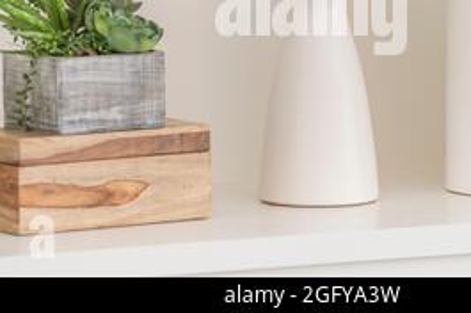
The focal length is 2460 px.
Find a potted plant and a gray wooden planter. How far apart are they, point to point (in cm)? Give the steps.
Potted plant: at (73, 48), depth ≈ 247.3 cm
Gray wooden planter: at (86, 93), depth ≈ 245.2 cm
Gap across the image ≈ 4.6 cm
Depth gap = 247.3 - 245.2 = 2.1 cm
Distance = √(gap across the image² + depth gap²) = √(4.6² + 2.1²) = 5.1 cm
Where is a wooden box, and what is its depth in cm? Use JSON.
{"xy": [84, 178], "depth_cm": 242.8}
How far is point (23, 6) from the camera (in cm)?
249.0
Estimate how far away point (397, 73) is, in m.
2.841
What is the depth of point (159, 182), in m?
2.465
